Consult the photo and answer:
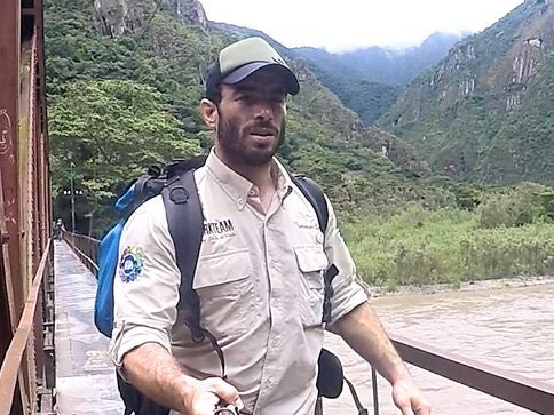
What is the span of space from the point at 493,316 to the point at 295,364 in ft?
50.3

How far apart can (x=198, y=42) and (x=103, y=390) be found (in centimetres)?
4140

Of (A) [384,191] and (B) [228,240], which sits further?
(A) [384,191]

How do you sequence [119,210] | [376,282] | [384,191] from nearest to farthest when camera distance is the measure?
[119,210] → [376,282] → [384,191]

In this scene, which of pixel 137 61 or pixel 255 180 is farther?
pixel 137 61

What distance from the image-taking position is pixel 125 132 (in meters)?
31.0

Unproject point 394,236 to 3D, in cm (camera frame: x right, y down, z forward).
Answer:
(349, 86, 2752)

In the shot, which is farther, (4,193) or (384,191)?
(384,191)

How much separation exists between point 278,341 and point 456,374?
1041 mm

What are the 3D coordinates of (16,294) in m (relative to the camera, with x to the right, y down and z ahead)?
(-1.07, 0.36, 3.61)

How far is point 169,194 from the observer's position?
1.78 m

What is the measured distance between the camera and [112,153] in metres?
31.2

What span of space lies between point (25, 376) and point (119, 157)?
2808cm

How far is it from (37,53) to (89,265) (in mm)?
9958

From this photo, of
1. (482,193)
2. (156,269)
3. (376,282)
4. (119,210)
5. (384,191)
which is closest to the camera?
(156,269)

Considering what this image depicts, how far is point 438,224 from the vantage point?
102 ft

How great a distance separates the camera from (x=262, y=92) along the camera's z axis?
1.80 metres

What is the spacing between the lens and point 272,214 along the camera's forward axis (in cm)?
186

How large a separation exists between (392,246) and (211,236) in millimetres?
22134

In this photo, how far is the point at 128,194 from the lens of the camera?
1.95 metres

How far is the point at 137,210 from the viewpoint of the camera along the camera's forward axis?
183cm

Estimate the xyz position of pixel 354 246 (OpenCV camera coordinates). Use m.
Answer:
(2.10, 1.08, 25.24)

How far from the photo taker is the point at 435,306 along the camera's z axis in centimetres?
1800
